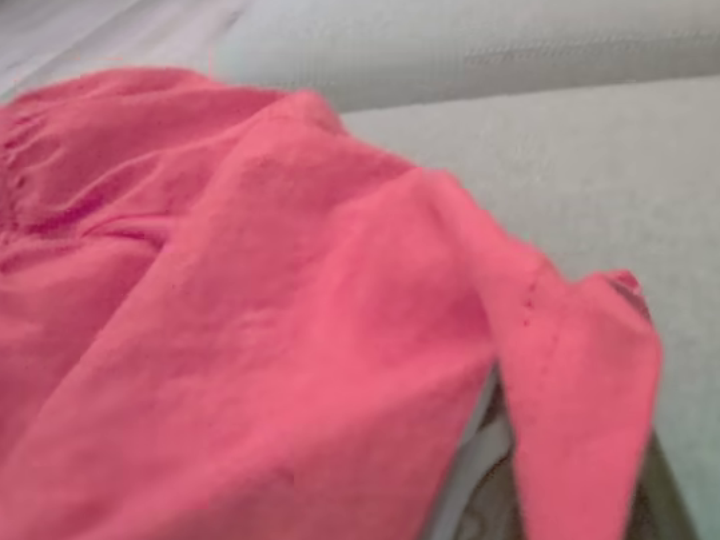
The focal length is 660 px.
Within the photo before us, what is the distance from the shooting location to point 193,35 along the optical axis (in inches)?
76.12

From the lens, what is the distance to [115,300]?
0.215 metres

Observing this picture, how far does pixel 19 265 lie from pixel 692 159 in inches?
9.56

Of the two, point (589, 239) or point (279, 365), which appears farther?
point (589, 239)

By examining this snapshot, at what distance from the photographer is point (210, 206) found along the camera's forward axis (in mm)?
197

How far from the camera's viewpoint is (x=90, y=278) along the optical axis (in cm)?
22.0

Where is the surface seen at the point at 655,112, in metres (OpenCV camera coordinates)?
(0.141, -0.078, 0.299)

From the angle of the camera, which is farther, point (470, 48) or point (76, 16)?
point (76, 16)

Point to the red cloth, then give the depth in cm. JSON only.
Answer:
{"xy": [230, 380], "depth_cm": 16.6}

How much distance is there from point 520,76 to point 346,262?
0.405 metres

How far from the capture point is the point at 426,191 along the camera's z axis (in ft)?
0.605

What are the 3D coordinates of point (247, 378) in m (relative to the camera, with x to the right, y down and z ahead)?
(-0.024, 0.025, 0.165)

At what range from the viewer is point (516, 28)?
533 mm

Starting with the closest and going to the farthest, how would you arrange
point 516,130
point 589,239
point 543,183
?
point 589,239 < point 543,183 < point 516,130

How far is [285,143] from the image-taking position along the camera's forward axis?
8.22 inches

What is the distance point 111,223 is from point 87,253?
1.6cm

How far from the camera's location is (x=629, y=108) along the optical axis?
1.008 ft

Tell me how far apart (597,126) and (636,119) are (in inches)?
0.81
